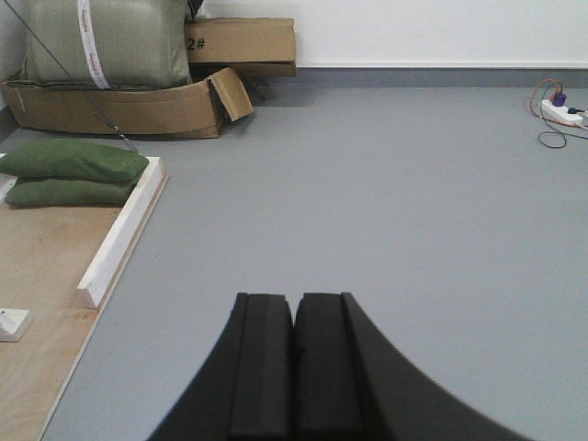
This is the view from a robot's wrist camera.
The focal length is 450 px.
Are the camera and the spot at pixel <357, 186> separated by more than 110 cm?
yep
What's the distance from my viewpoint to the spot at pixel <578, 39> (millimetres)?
Around 2258 mm.
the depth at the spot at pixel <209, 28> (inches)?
About 81.7 in from the camera.
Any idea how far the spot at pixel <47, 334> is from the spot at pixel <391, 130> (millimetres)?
I get 1550 mm.
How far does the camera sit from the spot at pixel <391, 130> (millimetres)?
I'd say 2066 mm.
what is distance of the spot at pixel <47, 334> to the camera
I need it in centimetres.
The spot at pixel <47, 334> sits about 119.6 cm away.
